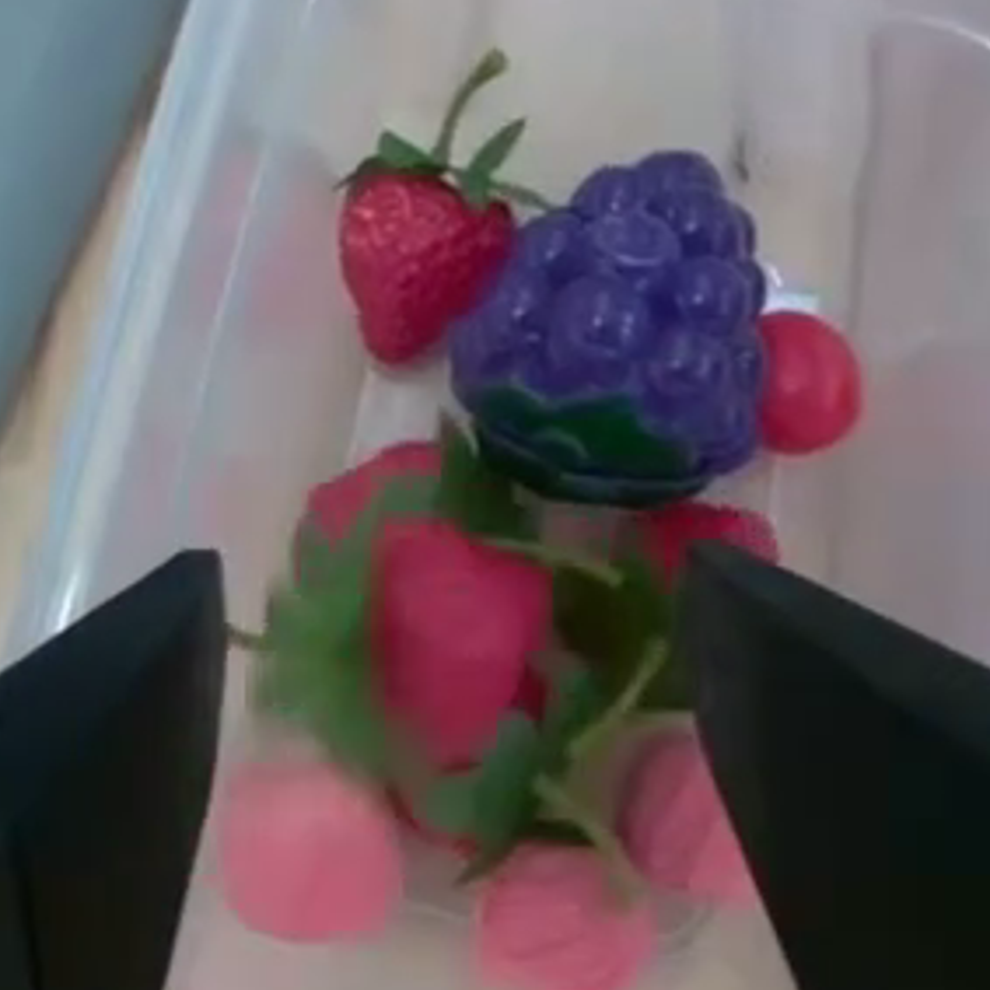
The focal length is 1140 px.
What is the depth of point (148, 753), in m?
0.08
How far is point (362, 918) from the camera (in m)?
0.17
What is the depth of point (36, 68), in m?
0.22
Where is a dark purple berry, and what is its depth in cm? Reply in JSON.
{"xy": [617, 327], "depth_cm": 16.1}
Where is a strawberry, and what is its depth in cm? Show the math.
Position in the image: (456, 627)
Edge pixels: (397, 723), (484, 548)
Size in the image = √((484 - 397)² + (723 - 548)²) = 195 px
Actual size ≈ 2.7 cm
Depth = focal length × actual size / size in the image = 1140 × 2.7 / 195 = 15.8 cm
